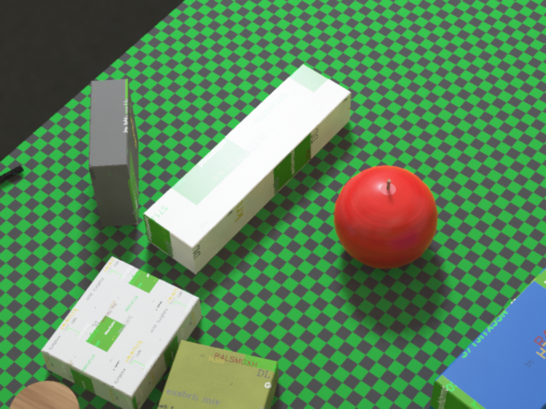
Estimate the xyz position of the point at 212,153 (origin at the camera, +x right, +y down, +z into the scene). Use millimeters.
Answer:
(-46, -38, 951)

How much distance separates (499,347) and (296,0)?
16.39 inches

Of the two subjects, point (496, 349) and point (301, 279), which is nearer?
point (496, 349)

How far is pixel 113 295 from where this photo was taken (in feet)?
2.917

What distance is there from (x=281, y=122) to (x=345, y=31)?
0.145 meters

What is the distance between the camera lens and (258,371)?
0.853 meters

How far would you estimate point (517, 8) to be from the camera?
1083 millimetres

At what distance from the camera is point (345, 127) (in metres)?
1.010

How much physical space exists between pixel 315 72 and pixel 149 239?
189 mm

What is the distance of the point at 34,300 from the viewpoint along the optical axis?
0.921 metres

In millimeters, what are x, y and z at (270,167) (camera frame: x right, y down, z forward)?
(-2, -28, 943)

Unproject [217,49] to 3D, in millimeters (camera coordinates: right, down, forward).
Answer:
(-47, -131, 1062)

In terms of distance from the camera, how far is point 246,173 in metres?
0.940

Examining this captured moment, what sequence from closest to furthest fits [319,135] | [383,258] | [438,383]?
[438,383] → [383,258] → [319,135]

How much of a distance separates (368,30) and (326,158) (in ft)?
0.472

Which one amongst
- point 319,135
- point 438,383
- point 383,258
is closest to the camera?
point 438,383

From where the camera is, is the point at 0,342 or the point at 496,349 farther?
the point at 0,342

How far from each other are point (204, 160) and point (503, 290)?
243 millimetres

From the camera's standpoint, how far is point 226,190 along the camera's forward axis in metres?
0.931

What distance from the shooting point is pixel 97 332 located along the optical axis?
34.31 inches

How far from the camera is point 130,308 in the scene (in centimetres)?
88.2

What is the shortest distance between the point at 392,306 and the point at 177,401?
0.578ft

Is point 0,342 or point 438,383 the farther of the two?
point 0,342
